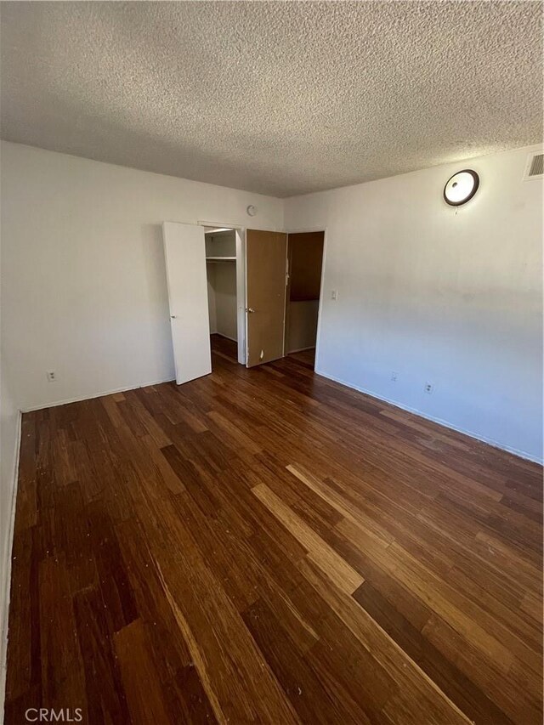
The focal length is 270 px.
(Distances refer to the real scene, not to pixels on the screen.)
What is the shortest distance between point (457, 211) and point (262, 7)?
2.31 metres

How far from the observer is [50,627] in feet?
3.98

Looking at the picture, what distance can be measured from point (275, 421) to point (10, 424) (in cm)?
231

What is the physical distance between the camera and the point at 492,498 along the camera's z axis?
6.57 feet

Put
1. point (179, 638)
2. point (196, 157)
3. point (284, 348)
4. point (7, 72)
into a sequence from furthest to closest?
1. point (284, 348)
2. point (196, 157)
3. point (7, 72)
4. point (179, 638)

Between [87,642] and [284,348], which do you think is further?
[284,348]

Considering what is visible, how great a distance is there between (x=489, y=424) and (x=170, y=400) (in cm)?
332

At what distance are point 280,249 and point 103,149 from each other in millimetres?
2421

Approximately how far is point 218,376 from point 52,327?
1.96m

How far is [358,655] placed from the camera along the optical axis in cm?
116

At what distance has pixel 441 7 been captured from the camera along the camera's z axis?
3.29ft

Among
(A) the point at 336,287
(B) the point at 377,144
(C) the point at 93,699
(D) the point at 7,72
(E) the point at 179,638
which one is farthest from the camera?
(A) the point at 336,287

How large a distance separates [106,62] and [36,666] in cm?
269

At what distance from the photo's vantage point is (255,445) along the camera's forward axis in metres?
2.49

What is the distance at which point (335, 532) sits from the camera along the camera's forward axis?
1695mm

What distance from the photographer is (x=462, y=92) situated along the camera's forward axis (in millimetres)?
1494

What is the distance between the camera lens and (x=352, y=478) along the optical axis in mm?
2139

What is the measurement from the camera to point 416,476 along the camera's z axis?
2188mm

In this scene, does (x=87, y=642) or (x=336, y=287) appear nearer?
(x=87, y=642)

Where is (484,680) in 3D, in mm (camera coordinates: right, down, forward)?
(853, 1278, 1105)

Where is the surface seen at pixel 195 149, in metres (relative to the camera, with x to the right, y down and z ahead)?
(-0.66, -1.84, 2.38)

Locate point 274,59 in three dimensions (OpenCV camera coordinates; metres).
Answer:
(0.01, -1.42, 1.29)

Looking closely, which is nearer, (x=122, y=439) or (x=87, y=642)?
(x=87, y=642)
